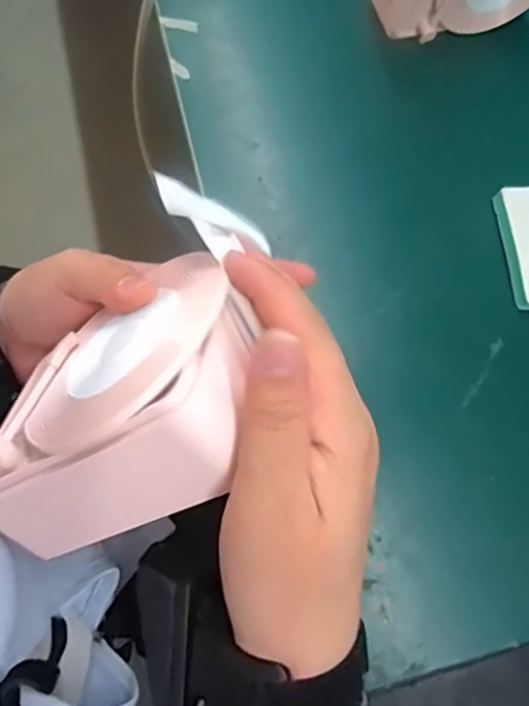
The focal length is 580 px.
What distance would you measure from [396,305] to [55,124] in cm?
130.5

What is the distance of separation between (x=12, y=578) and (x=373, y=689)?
0.673ft

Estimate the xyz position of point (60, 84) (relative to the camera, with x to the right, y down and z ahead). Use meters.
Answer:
(-0.507, -0.668, 1.389)

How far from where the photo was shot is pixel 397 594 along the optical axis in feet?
1.13

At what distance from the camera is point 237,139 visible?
430mm

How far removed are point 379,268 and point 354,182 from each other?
0.07 metres

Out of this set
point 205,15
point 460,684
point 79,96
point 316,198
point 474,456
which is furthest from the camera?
point 79,96

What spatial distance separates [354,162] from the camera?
429 millimetres

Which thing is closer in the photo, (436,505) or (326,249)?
(436,505)

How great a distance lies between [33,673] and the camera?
0.22 m

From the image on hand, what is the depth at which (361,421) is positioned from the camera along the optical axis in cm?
21.4

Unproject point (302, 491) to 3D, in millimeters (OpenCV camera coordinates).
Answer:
(12, 45, 191)

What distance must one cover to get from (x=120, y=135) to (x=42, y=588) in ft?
4.69

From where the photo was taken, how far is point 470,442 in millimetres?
372

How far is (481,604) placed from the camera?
13.62 inches

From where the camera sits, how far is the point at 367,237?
1.353 ft

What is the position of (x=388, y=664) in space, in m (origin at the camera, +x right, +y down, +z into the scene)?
(0.069, 0.173, 0.334)

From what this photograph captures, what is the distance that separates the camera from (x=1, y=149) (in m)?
1.39

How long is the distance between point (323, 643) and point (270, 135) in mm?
351

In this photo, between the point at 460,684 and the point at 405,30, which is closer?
the point at 460,684

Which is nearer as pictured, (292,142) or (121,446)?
(121,446)

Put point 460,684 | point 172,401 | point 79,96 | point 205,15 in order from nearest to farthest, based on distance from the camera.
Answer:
point 172,401
point 460,684
point 205,15
point 79,96

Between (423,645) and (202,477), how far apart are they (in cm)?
21.1
